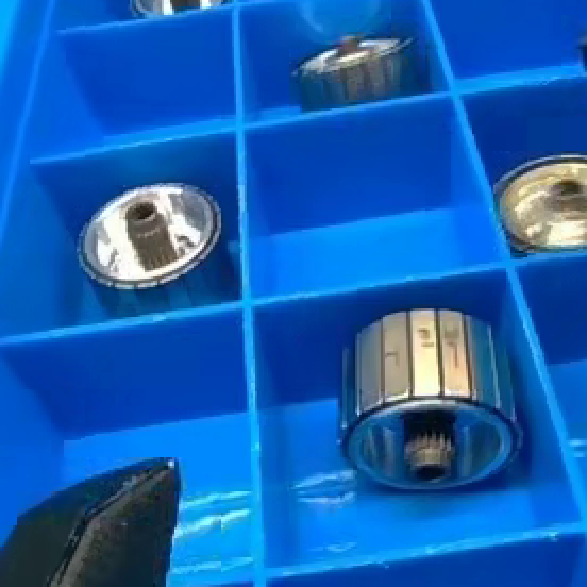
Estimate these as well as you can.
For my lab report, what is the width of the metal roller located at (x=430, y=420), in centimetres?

3.0

